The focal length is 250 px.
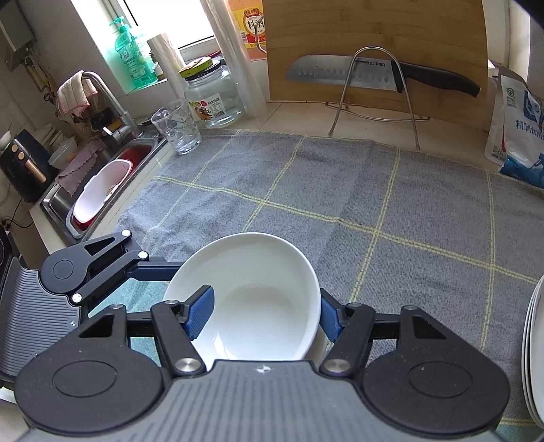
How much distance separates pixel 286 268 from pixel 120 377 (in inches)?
4.36

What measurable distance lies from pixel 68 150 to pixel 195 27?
0.719 meters

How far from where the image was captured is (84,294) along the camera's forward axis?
0.133 meters

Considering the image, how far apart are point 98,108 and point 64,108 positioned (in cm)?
29.8

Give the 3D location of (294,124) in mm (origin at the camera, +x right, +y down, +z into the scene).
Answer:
(56, -191, 422)

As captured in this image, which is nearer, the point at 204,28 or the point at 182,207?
the point at 182,207

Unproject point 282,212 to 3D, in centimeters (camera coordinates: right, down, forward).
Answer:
(2.3, -2.4, 31.2)

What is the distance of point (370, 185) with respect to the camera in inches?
11.59

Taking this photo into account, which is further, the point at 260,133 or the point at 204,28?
the point at 204,28

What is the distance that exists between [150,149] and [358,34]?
538 millimetres

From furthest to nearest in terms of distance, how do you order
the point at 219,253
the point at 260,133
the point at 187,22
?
the point at 187,22 > the point at 260,133 > the point at 219,253

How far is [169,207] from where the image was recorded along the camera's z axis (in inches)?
15.23

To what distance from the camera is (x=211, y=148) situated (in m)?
0.454

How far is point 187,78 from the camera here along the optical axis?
417mm

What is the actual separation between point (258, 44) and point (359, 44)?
220mm

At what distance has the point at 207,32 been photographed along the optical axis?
538 millimetres

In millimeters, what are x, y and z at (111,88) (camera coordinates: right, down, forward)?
(-556, -524, 690)

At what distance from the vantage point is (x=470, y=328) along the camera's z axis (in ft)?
0.537

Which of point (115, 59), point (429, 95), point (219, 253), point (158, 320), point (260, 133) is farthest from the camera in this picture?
point (115, 59)

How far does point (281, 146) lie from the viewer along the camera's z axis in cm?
38.4

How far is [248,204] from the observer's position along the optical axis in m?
0.338

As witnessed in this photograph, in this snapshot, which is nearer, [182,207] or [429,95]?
[429,95]

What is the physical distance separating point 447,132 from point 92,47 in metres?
1.019
